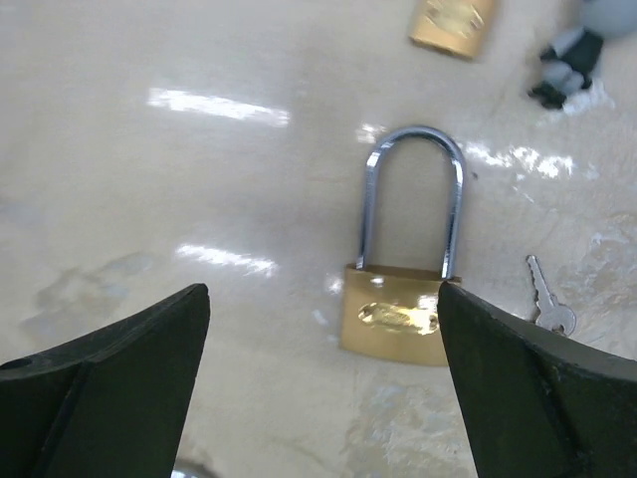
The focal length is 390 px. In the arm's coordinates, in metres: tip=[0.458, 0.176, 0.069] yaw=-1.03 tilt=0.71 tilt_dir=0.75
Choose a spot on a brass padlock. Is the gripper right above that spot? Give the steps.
Brass padlock: at (390, 316)
Where the gripper would land: (343, 259)
Gap right in the image ~ 0.025 m
Gap up in the image ~ -0.025 m
Image right, in the arm's axes = (cos(yaw), sin(yaw)) = (cos(-1.03), sin(-1.03)) = (0.515, -0.857)
Image up, in the arm's axes = (-sin(yaw), cos(yaw)) = (0.857, 0.515)
Move = gap right * image right + gap up * image up = 0.025 * (0.515, -0.857) + (-0.025) * (0.857, 0.515) = (-0.009, -0.034) m
Target = tip + move = (0.458, 0.176) + (-0.009, -0.034) = (0.449, 0.142) m
Length of the move = sqrt((-0.009)**2 + (-0.034)**2) = 0.035 m
Lined up (within 0.02 m)? 0.035 >= 0.02, so no
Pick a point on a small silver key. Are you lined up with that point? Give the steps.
Small silver key: at (555, 318)
Where the gripper would land: (343, 259)
Gap right in the image ~ 0.106 m
Gap up in the image ~ -0.026 m
Image right, in the arm's axes = (cos(yaw), sin(yaw)) = (cos(-1.03), sin(-1.03)) = (0.515, -0.857)
Image up, in the arm's axes = (-sin(yaw), cos(yaw)) = (0.857, 0.515)
Move = gap right * image right + gap up * image up = 0.106 * (0.515, -0.857) + (-0.026) * (0.857, 0.515) = (0.032, -0.104) m
Target = tip + move = (0.458, 0.176) + (0.032, -0.104) = (0.490, 0.072) m
Length of the move = sqrt(0.032**2 + (-0.104)**2) = 0.109 m
Lined up (within 0.02 m)? 0.109 >= 0.02, so no
